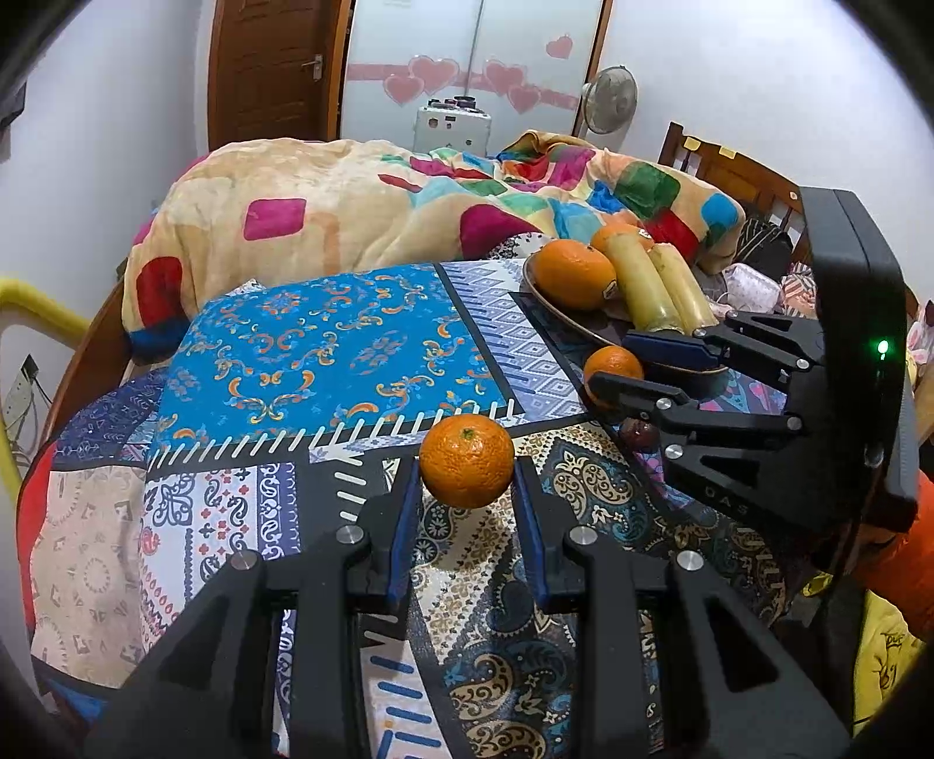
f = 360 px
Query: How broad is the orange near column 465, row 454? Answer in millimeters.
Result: About 30 mm
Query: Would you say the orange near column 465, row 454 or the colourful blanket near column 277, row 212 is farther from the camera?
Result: The colourful blanket
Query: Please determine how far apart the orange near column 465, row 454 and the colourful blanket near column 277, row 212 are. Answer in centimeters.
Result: About 48.6 cm
